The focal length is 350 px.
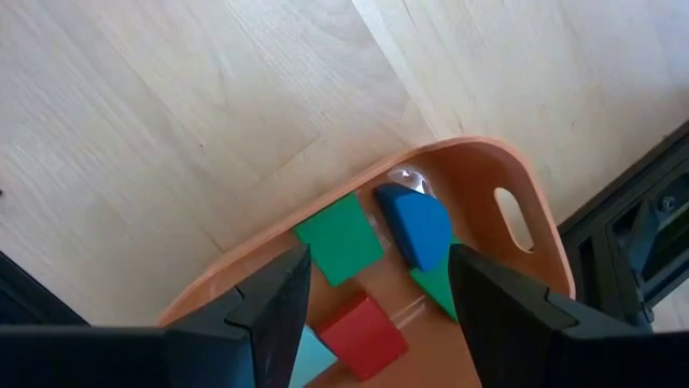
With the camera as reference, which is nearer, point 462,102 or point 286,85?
point 286,85

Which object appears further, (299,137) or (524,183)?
(299,137)

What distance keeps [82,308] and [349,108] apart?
6.12 inches

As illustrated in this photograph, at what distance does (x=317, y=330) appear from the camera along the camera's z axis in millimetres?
169

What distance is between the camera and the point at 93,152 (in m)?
0.148

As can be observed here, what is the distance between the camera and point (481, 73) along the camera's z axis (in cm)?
18.0

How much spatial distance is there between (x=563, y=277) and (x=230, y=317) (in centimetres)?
13.5

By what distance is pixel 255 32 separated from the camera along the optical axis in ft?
0.501

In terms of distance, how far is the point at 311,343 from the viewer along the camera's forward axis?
167 mm

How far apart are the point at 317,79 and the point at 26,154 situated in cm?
12.5

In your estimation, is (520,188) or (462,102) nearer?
(520,188)

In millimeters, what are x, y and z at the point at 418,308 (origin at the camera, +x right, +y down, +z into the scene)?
(40, 62, 192)

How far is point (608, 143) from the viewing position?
0.206 m

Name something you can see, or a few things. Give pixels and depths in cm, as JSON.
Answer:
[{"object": "orange bin", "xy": [473, 171], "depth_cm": 15.2}]

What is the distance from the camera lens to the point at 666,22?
7.77 inches

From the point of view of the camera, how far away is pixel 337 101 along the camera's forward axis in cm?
16.7

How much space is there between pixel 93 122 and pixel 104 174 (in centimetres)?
2.2

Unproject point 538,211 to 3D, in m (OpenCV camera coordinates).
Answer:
(0.074, 0.006, 0.134)
